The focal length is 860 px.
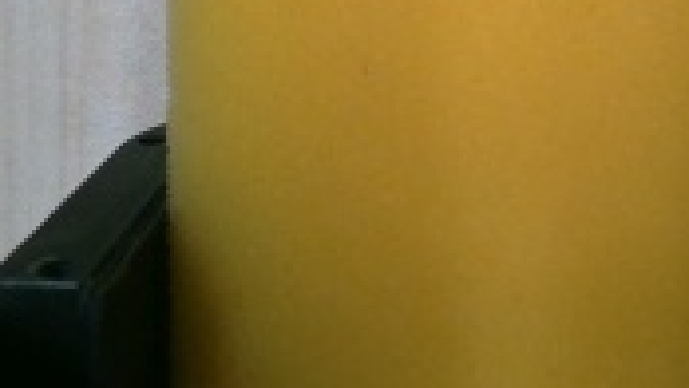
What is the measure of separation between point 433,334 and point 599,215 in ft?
0.048

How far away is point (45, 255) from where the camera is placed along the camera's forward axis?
7.1cm

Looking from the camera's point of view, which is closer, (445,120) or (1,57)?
(445,120)

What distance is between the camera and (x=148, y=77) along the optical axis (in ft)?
0.481

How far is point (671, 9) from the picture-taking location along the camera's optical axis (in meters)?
0.057

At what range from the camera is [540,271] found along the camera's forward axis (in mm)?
61

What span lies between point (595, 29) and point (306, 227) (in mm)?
25

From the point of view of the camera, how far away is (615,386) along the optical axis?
0.061 metres

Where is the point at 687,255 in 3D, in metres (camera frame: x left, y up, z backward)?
(-0.024, -0.004, -0.059)

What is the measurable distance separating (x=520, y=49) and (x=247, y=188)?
23 millimetres

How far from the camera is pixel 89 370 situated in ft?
0.220

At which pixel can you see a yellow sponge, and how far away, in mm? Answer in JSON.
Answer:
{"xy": [560, 104], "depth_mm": 59}

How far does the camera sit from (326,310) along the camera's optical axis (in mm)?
65

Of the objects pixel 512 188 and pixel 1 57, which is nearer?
pixel 512 188

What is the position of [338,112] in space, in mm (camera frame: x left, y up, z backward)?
(0, 6, -62)

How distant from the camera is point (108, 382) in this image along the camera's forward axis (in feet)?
0.224
